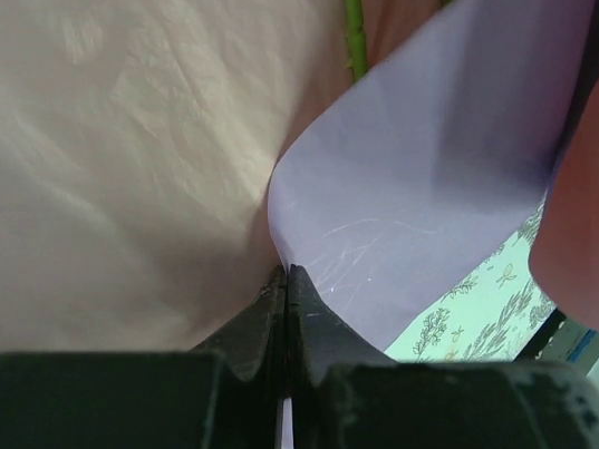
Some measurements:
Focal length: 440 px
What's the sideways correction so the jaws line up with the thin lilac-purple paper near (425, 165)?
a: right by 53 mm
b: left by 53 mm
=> a
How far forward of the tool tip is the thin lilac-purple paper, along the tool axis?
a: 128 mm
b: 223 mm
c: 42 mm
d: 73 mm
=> c
